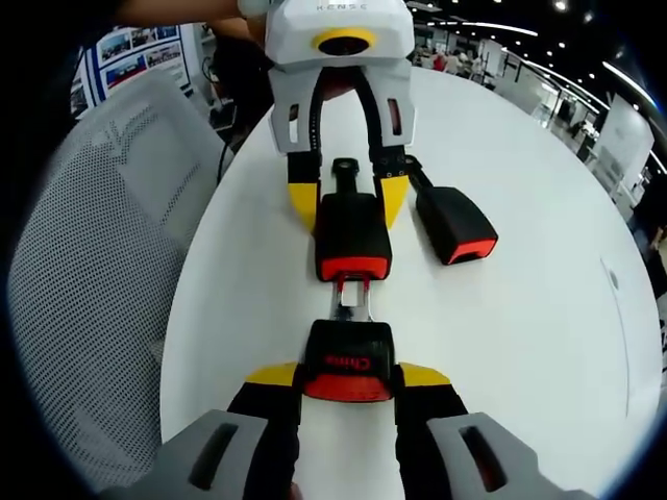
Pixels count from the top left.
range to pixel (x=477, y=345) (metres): 0.136
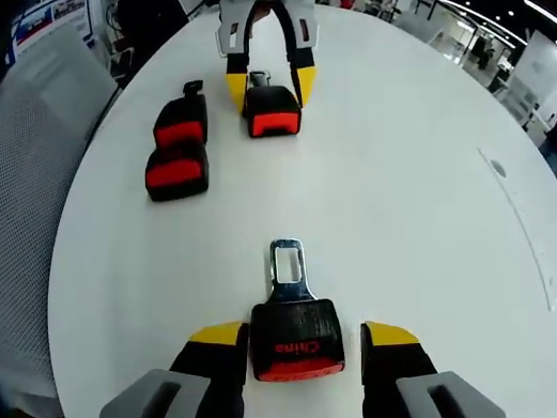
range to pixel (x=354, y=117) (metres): 0.262
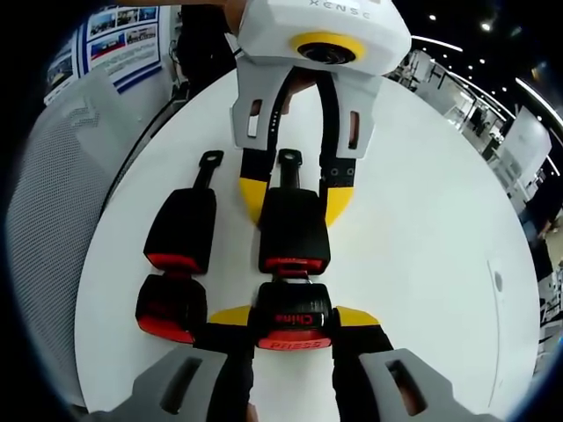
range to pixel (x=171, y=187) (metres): 0.189
